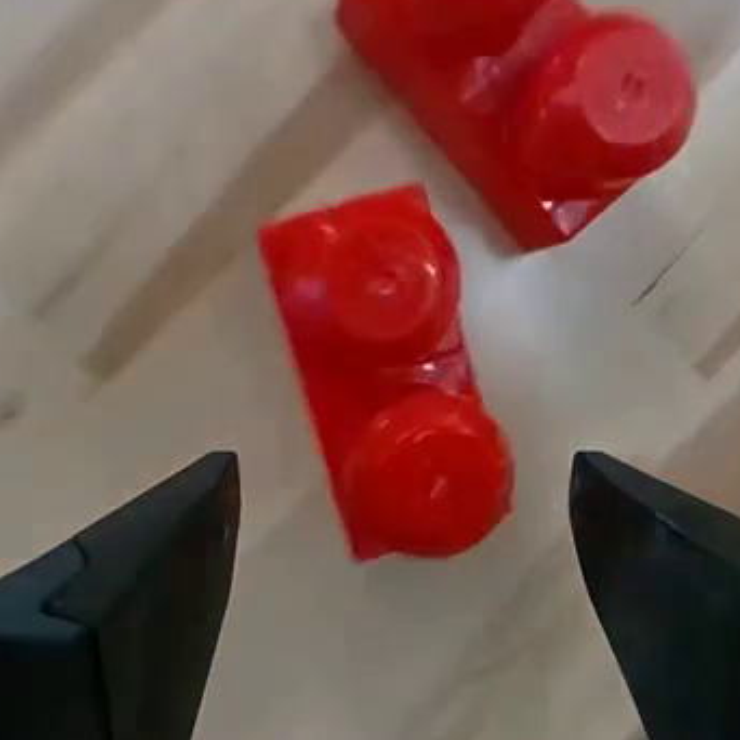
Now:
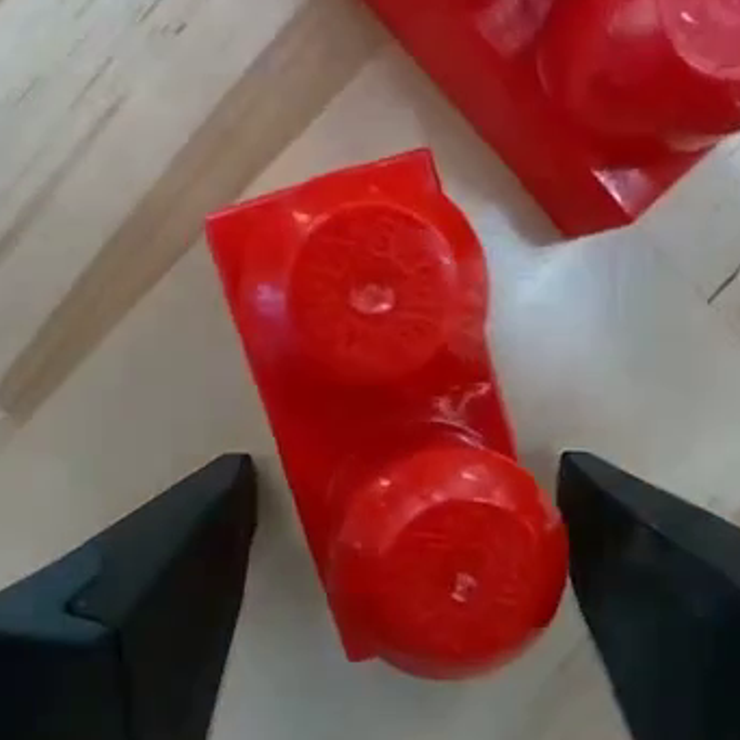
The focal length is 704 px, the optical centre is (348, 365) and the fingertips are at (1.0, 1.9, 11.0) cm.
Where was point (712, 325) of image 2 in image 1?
[637, 323]
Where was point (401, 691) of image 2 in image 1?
[392, 573]
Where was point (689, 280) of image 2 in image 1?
[618, 286]
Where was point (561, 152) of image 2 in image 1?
[517, 188]
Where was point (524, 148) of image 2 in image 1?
[491, 184]
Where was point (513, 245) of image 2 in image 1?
[484, 256]
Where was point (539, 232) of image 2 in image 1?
[503, 246]
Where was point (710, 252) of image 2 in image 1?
[634, 265]
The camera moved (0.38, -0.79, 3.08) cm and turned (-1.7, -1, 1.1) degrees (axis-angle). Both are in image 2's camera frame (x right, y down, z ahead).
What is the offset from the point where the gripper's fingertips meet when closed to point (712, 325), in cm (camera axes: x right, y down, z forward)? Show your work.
Match in image 1: (637, 323)
Lens distortion: small
Without the rotation = (637, 323) rotated by (1.7, 1, -1.1) degrees = (651, 296)
Parallax in x = 651 - 712 = -61 px
Pixels from centre = 651 - 348 = 303 px
Depth = (focal length × move right - pixels from centre × move ahead) / parallax = (704 × 0.38 - 303 × 3.08) / (-61) = (267.52 - 933.24) / (-61) = -665.72 / (-61) = 10.9 cm
Right of the camera = (x - centre x) × depth / focal length = (712 - 348) × 10.9 / 704 = 5.6 cm
Down from the camera = (y - centre y) × depth / focal length = (325 - 365) × 10.9 / 704 = -0.6 cm
From the fingertips = (right, down, depth) - fingertips = (5.6, -0.6, 10.9) - (1.0, 1.9, 11.0) = (4.6, -2.5, -0.1) cm
Between the fingers? no
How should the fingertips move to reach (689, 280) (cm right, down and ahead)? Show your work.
Match in image 1: (618, 286)
Lens distortion: small
Without the rotation = (618, 286) rotated by (1.7, 1, -1.1) degrees = (631, 259)
Parallax in x = 631 - 689 = -58 px
Pixels from centre = 631 - 348 = 283 px
Depth = (focal length × move right - pixels from centre × move ahead) / parallax = (704 × 0.38 - 283 × 3.08) / (-58) = (267.52 - 871.64) / (-58) = -604.12 / (-58) = 10.4 cm
Right of the camera = (x - centre x) × depth / focal length = (689 - 348) × 10.4 / 704 = 5.0 cm
Down from the camera = (y - centre y) × depth / focal length = (280 - 365) × 10.4 / 704 = -1.3 cm
From the fingertips = (right, down, depth) - fingertips = (5.0, -1.3, 10.4) - (1.0, 1.9, 11.0) = (4.0, -3.2, -0.6) cm
Between the fingers? no
